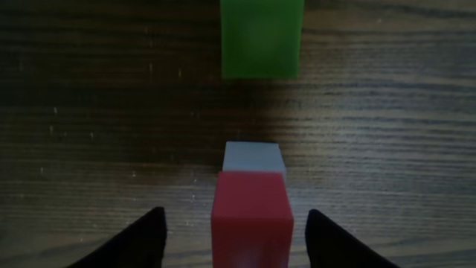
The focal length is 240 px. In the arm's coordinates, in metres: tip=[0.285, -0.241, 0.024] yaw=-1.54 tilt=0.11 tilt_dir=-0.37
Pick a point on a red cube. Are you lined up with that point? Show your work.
Red cube: at (250, 219)
Where the gripper would land: (233, 223)
Error right in the picture ~ 0.006 m
Error up in the picture ~ 0.018 m
Picture right, in the arm's axes = (cos(yaw), sin(yaw)) = (cos(-1.54), sin(-1.54)) = (0.031, -1.000)
Picture up, in the arm's axes = (-sin(yaw), cos(yaw)) = (1.000, 0.031)
Move = error right * picture right + error up * picture up = 0.006 * (0.031, -1.000) + 0.018 * (1.000, 0.031) = (0.018, -0.005) m
Goal = tip + move = (0.285, -0.241) + (0.018, -0.005) = (0.303, -0.246) m
Distance to move = sqrt(0.018**2 + (-0.005)**2) = 0.019 m
Lined up (within 0.02 m)? 0.019 < 0.02, so yes
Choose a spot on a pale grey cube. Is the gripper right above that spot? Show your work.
Pale grey cube: at (253, 158)
Where the gripper would land: (233, 223)
Error right in the picture ~ 0.010 m
Error up in the picture ~ 0.020 m
Picture right, in the arm's axes = (cos(yaw), sin(yaw)) = (cos(-1.54), sin(-1.54)) = (0.031, -1.000)
Picture up, in the arm's axes = (-sin(yaw), cos(yaw)) = (1.000, 0.031)
Move = error right * picture right + error up * picture up = 0.010 * (0.031, -1.000) + 0.020 * (1.000, 0.031) = (0.020, -0.009) m
Goal = tip + move = (0.285, -0.241) + (0.020, -0.009) = (0.305, -0.250) m
Distance to move = sqrt(0.020**2 + (-0.009)**2) = 0.022 m
Lined up (within 0.02 m)? 0.022 >= 0.02, so no
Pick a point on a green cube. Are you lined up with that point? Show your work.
Green cube: at (262, 37)
Where the gripper would land: (233, 223)
Error right in the picture ~ 0.010 m
Error up in the picture ~ 0.069 m
Picture right, in the arm's axes = (cos(yaw), sin(yaw)) = (cos(-1.54), sin(-1.54)) = (0.031, -1.000)
Picture up, in the arm's axes = (-sin(yaw), cos(yaw)) = (1.000, 0.031)
Move = error right * picture right + error up * picture up = 0.010 * (0.031, -1.000) + 0.069 * (1.000, 0.031) = (0.069, -0.008) m
Goal = tip + move = (0.285, -0.241) + (0.069, -0.008) = (0.354, -0.249) m
Distance to move = sqrt(0.069**2 + (-0.008)**2) = 0.069 m
Lined up (within 0.02 m)? 0.069 >= 0.02, so no
